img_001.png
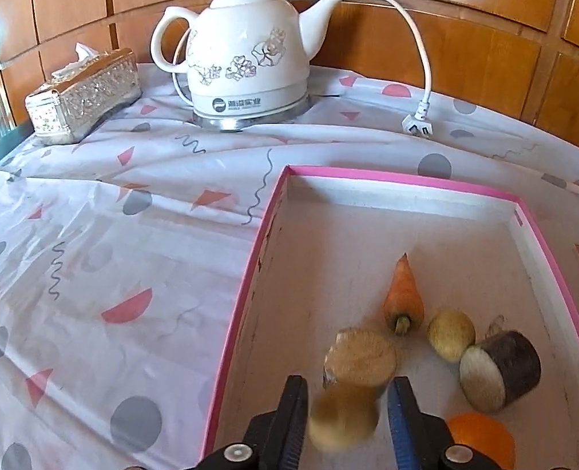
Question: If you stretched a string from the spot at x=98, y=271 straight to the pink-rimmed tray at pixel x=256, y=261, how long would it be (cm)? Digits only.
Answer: 13.3

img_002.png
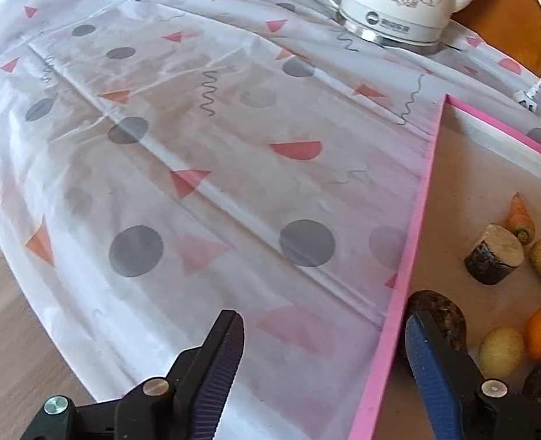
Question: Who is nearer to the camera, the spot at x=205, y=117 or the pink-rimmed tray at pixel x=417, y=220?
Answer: pink-rimmed tray at pixel x=417, y=220

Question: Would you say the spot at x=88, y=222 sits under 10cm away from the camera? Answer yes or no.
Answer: No

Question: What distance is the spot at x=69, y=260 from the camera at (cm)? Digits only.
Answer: 18.3

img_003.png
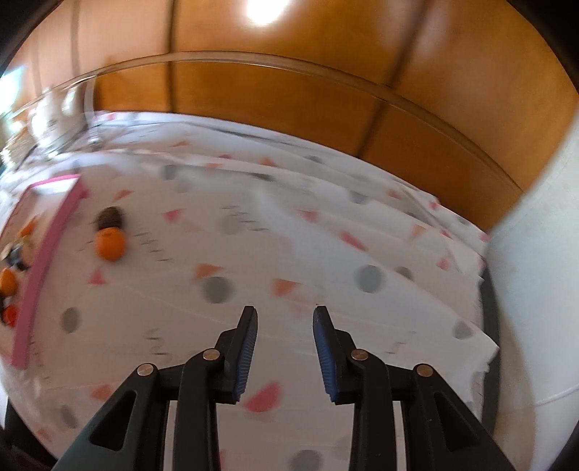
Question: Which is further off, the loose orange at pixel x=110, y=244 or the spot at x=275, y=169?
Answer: spot at x=275, y=169

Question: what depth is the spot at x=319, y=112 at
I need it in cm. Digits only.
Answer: 31.0

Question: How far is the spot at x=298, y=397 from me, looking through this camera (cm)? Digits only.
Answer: 17.3

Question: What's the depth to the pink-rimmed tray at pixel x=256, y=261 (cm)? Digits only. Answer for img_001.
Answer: 19.1

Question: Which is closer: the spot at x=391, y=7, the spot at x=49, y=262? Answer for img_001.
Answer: spot at x=49, y=262

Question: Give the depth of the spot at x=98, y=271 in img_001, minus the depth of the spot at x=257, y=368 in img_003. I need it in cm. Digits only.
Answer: 5.3

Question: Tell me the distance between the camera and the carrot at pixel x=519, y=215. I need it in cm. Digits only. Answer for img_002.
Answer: 20.4

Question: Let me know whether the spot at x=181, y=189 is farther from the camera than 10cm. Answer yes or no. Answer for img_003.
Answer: Yes

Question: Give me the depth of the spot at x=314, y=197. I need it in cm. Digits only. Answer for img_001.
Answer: 26.4

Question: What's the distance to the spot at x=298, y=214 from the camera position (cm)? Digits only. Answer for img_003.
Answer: 26.4

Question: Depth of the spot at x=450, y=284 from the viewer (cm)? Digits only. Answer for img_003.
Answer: 27.1

